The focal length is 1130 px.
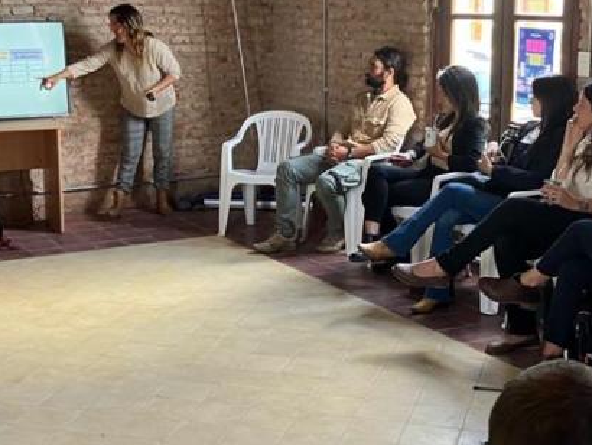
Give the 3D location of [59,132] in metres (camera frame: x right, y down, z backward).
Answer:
(-1.68, -0.64, -8.03)

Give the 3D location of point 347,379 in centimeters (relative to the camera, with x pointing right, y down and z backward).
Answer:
(22, 67, -484)

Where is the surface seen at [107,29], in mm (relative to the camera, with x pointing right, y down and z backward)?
(-1413, -1446, -8473)

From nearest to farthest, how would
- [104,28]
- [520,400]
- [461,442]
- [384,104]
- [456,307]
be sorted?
[520,400], [461,442], [456,307], [384,104], [104,28]

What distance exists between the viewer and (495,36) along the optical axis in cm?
675

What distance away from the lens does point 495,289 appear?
16.7ft

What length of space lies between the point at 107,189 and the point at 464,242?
13.0 ft

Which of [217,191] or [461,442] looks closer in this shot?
[461,442]

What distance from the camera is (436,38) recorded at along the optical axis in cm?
727

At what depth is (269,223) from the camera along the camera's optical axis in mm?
7995

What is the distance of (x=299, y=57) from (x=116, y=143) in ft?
5.09

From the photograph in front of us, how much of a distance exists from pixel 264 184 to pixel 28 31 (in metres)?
2.05

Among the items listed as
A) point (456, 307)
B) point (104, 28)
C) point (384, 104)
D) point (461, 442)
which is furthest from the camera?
point (104, 28)

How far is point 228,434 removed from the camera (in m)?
4.25

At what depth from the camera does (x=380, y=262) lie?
6.49 metres

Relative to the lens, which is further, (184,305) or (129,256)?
(129,256)

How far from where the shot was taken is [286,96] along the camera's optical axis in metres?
8.93

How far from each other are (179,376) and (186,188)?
417cm

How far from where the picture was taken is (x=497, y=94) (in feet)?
22.2

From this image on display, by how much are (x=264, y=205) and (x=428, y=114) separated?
64.4 inches

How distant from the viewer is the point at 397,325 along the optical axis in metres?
5.57

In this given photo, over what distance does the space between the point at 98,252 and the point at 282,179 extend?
128 cm

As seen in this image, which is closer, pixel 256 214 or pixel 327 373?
pixel 327 373
